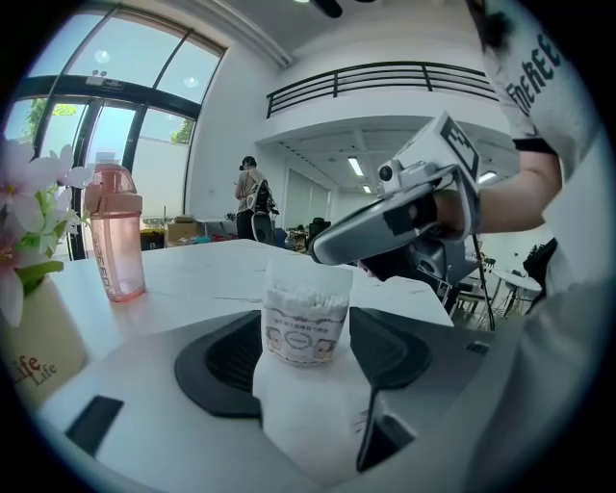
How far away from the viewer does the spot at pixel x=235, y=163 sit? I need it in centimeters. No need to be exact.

235

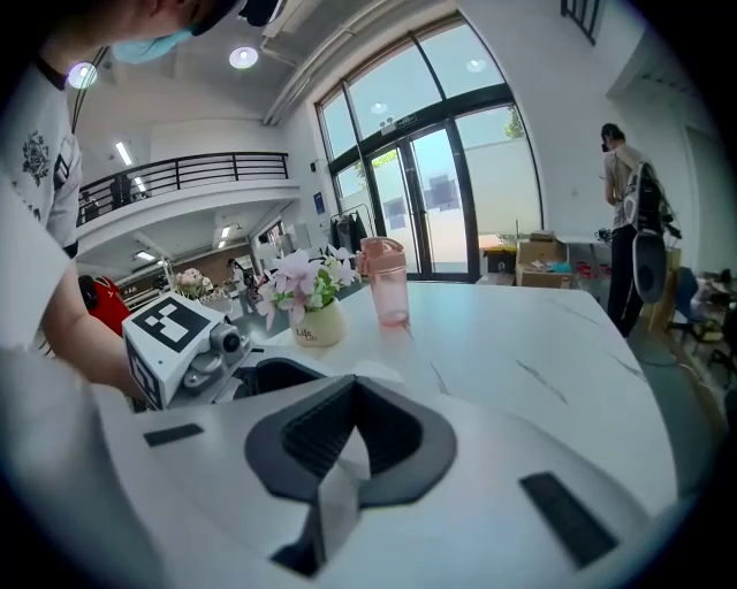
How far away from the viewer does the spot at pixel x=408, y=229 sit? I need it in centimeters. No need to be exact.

278

